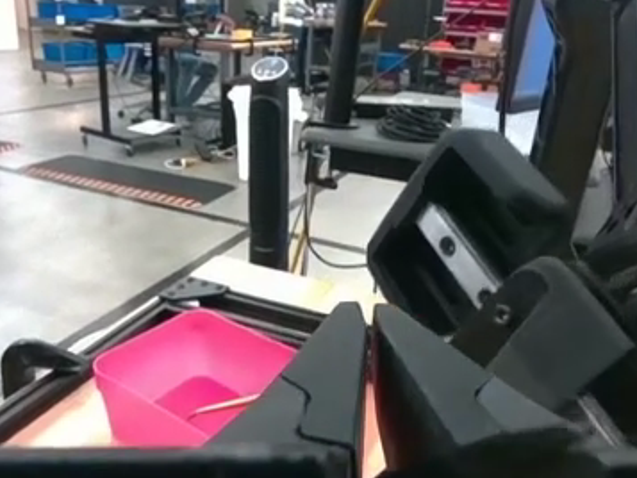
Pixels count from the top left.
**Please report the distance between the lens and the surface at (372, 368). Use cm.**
approximately 9.4 cm

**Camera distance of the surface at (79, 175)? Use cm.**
approximately 375.7 cm

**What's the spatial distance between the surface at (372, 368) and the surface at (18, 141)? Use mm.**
approximately 4957 mm

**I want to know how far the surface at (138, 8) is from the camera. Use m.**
approximately 4.180 m

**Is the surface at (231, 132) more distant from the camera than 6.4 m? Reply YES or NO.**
NO

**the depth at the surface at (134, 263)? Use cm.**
approximately 269.0 cm

